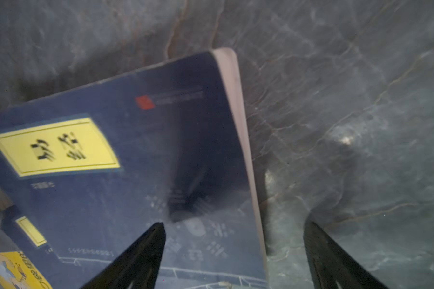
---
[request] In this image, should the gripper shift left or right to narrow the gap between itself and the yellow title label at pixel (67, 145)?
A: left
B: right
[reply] A
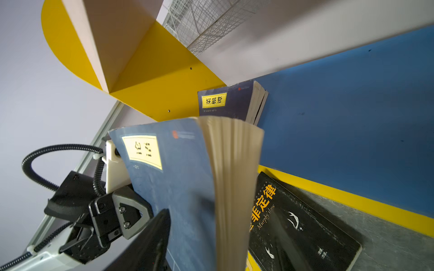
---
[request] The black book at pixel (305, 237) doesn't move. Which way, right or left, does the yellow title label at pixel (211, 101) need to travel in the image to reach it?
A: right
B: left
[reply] A
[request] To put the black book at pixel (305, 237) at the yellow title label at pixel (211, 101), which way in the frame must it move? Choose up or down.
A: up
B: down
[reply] A
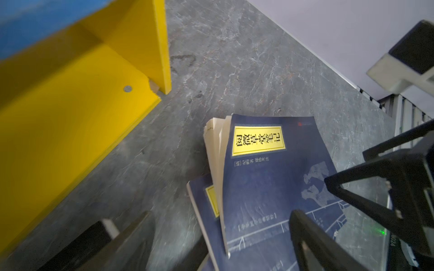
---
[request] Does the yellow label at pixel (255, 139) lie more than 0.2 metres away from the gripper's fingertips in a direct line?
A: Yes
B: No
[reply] B
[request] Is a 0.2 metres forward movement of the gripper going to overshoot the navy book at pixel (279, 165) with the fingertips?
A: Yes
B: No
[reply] A
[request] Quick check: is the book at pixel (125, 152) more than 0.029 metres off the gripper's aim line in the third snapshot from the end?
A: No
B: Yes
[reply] B
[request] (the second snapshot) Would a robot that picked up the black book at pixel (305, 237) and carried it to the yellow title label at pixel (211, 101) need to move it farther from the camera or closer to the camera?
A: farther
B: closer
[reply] A
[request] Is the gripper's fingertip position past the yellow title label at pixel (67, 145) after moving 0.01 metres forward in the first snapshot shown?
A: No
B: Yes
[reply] A
